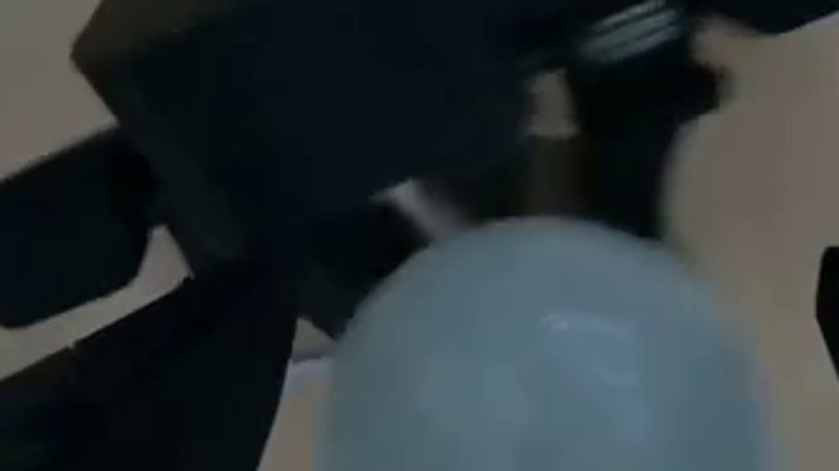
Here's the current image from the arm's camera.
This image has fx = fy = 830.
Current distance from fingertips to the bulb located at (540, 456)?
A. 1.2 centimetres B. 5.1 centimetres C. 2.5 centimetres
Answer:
C
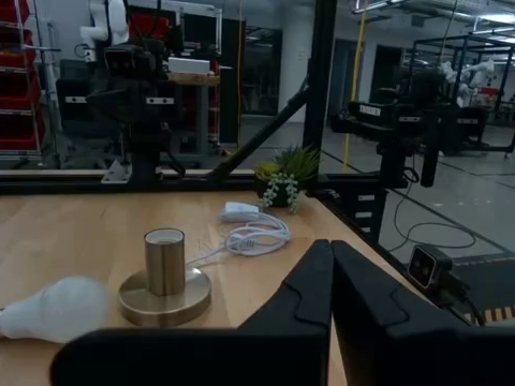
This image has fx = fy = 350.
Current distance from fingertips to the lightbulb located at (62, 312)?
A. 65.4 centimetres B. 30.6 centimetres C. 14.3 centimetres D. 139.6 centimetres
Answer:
B
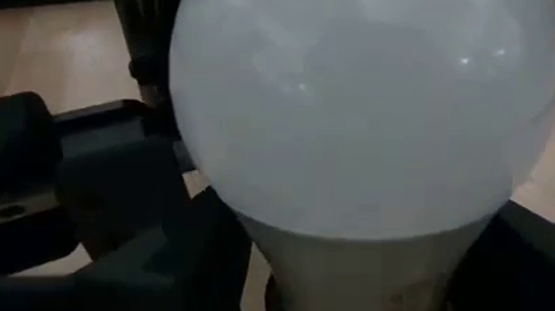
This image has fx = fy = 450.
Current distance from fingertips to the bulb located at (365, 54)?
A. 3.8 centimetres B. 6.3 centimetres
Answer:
B
